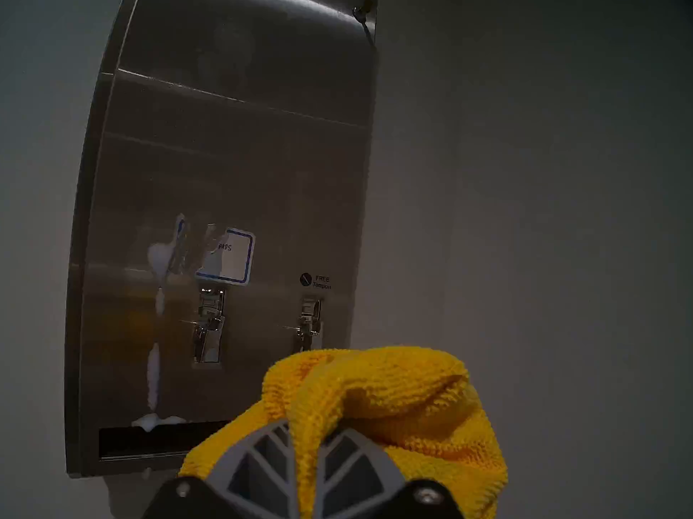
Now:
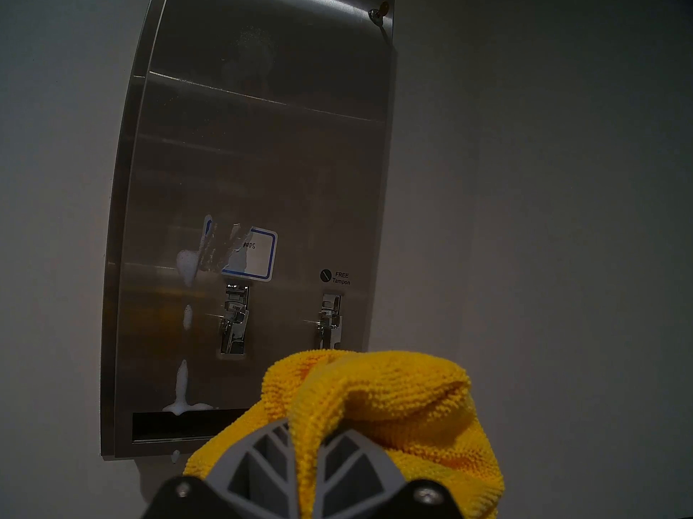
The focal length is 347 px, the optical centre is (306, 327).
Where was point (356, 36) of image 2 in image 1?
[337, 36]
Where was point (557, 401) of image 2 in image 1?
[541, 406]
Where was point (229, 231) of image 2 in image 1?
[203, 232]
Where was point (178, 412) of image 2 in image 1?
[148, 427]
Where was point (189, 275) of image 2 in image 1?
[160, 277]
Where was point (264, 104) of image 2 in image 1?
[240, 101]
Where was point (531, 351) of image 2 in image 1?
[514, 356]
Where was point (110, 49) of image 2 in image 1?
[81, 44]
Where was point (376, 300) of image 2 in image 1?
[357, 306]
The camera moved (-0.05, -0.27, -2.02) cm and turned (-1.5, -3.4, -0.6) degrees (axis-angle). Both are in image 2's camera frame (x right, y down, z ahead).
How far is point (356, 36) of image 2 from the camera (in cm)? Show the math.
In image 1: (337, 36)
Lens distortion: too large to triangulate
Estimated depth ≈ 41.7 cm
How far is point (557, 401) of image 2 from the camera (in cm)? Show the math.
In image 1: (541, 406)
Lens distortion: too large to triangulate
Estimated depth ≈ 50.5 cm
